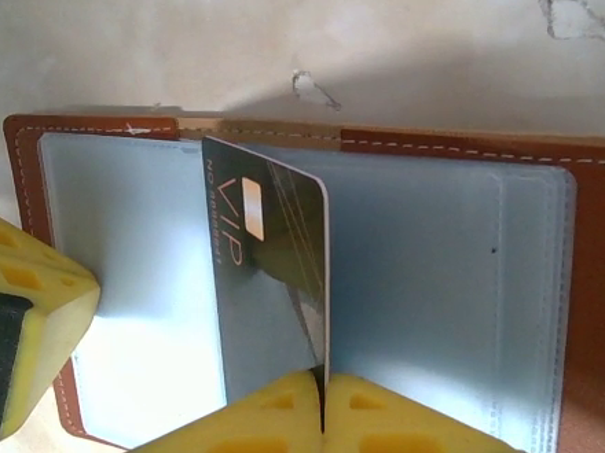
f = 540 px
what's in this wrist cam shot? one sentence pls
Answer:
Yellow gripper fingers hold a dark VIP card over an open brown stitched holder with clear plastic sleeves, on a pale, scuffed surface.
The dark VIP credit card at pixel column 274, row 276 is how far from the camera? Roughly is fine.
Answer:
0.11 meters
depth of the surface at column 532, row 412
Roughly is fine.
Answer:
0.11 meters
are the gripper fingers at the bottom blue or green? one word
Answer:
Yellow
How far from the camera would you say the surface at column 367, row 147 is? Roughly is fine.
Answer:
0.11 meters
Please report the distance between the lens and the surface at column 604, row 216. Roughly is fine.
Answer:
0.10 meters
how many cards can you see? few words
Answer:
Just one
